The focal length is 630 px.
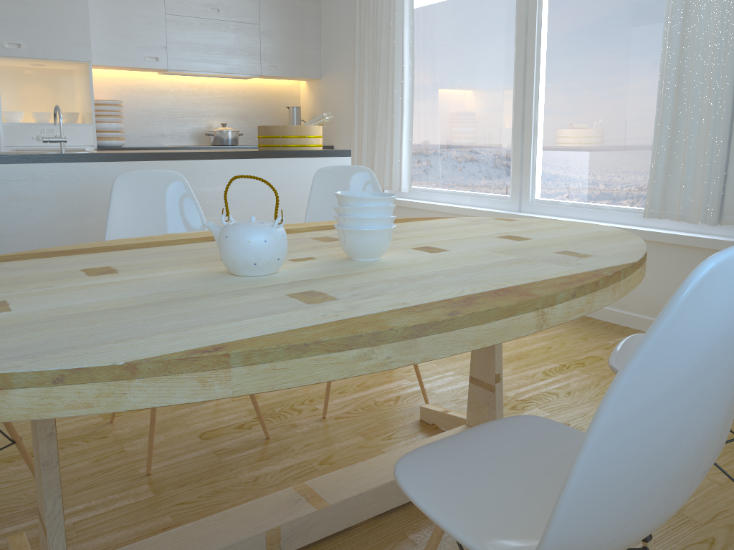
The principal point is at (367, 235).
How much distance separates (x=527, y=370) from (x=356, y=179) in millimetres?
1129

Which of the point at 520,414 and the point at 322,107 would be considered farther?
the point at 322,107

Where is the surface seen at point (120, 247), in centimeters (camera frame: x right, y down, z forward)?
(-66, 3, 170)

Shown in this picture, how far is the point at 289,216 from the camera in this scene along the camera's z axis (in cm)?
348

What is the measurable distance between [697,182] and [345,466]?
2110mm

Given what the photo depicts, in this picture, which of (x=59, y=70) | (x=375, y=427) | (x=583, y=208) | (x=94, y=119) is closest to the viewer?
(x=375, y=427)

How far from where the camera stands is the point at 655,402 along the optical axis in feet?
2.34

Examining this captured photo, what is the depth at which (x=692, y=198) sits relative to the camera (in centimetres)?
298

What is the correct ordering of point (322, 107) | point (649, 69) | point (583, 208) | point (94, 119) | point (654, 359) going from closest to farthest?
point (654, 359)
point (649, 69)
point (583, 208)
point (94, 119)
point (322, 107)

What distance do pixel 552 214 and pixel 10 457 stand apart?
304cm

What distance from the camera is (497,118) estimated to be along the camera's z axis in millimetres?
4202

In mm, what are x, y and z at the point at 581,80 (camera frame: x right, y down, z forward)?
(1238, -891, 3658)

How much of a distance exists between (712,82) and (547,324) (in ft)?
7.34

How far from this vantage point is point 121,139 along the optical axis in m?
4.95

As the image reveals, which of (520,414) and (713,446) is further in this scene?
(520,414)

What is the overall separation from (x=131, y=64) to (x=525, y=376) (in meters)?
3.73

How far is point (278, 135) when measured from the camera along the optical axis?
3.54 m

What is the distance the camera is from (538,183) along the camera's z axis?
3.98 meters

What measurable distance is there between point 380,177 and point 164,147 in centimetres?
167

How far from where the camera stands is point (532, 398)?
2.50 meters

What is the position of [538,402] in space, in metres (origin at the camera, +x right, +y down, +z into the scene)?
(0.67, 0.65, 2.46)

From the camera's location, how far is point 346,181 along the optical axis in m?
2.73

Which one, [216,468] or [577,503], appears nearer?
[577,503]
